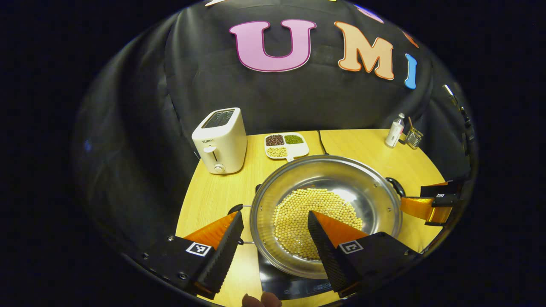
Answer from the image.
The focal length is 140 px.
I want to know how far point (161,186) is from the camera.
454 mm
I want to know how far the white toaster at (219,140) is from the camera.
319 mm
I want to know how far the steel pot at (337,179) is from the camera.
281 mm
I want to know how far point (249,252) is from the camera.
218 mm
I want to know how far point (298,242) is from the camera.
202 mm
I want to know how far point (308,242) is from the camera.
200 mm
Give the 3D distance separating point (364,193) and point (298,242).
185 mm
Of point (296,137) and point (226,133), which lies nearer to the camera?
point (226,133)
